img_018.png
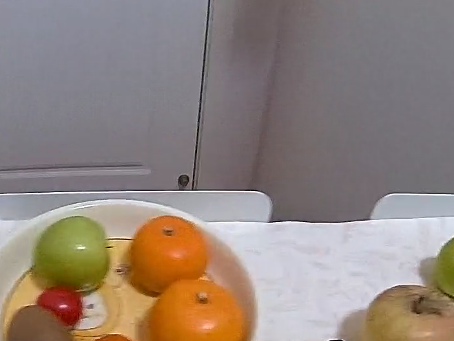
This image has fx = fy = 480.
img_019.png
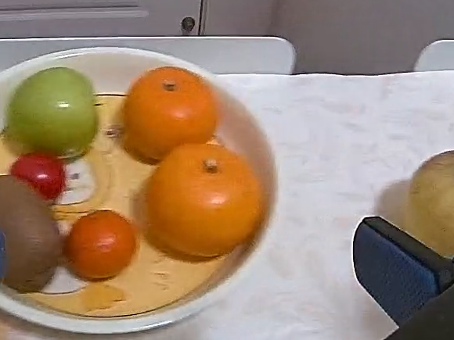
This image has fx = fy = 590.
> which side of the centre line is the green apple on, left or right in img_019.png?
left
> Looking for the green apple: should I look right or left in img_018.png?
left
